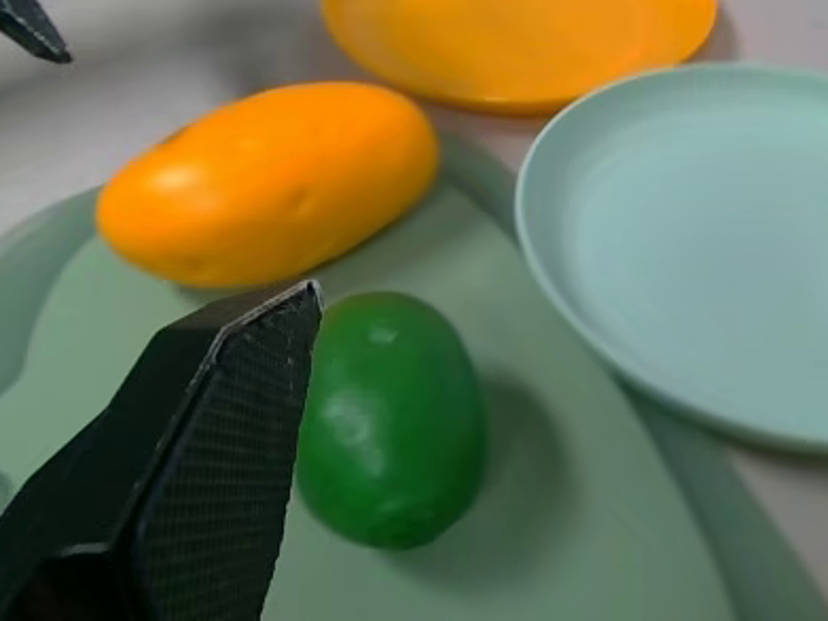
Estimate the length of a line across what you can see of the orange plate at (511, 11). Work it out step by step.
True span ~ 18.3 cm
Opposite edges: (325, 11), (714, 11)
Apparent span = 714 - 325 = 389 px
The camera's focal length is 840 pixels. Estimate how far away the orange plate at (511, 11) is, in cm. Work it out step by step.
Depth = focal length * true span / apparent span = 840 * 18.3 / 389 = 39.5 cm
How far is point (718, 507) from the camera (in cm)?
22.8
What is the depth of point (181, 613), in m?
0.06
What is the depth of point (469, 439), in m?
0.20
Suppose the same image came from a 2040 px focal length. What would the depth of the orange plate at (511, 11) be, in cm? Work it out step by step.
Depth = focal length * true span / apparent span = 2040 * 18.3 / 389 = 96.0 cm
